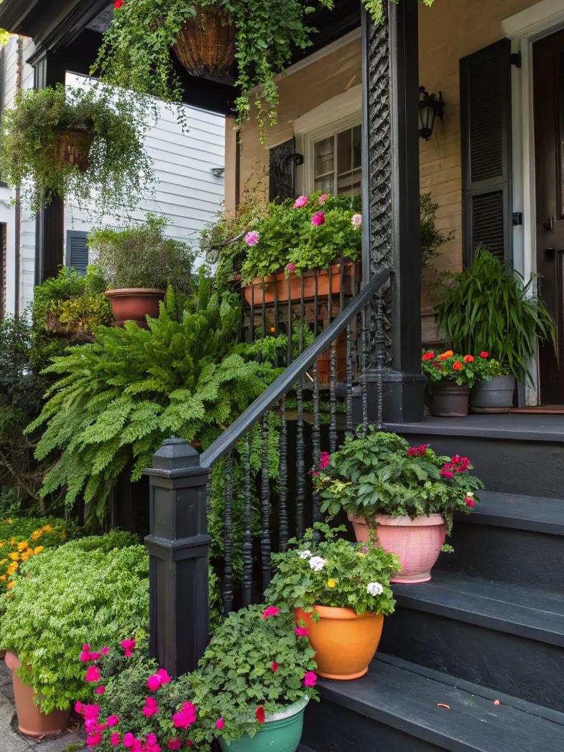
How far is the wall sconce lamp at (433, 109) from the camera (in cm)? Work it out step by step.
Endpoints: (428, 90), (424, 140)
True size ≈ 34.3 cm
Size in the image = √((428 - 424)² + (140 - 90)²) = 50 px
Focal length ≈ 650 px
Distance = focal length · true size / size in the image = 650 · 34.3 / 50 = 445.9 cm
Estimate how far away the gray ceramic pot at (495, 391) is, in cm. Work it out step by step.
Endpoints: (471, 392), (515, 392)
True size ≈ 23.9 cm
Size in the image = 515 - 471 = 44 px
Distance = focal length · true size / size in the image = 650 · 23.9 / 44 = 353.1 cm
